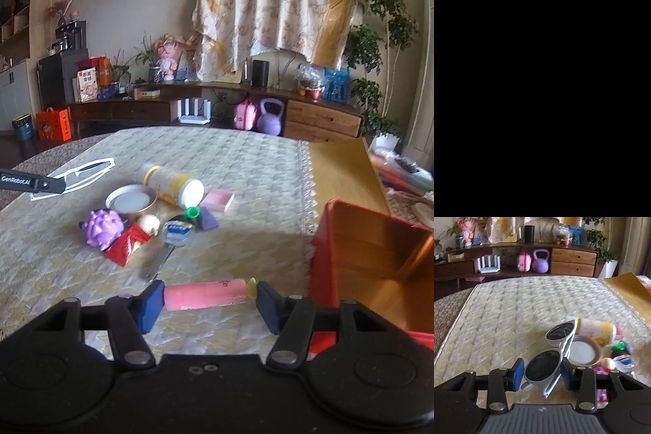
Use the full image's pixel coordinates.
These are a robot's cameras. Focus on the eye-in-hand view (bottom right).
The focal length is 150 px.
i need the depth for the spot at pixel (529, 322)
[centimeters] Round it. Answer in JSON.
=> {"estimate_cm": 35}
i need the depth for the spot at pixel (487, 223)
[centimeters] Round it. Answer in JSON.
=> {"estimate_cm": 136}
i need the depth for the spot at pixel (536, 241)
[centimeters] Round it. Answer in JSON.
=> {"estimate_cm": 166}
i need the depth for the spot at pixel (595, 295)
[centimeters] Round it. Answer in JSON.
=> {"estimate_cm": 50}
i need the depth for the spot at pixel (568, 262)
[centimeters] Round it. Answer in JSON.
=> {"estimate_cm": 153}
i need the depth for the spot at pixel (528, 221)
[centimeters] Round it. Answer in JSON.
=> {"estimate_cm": 139}
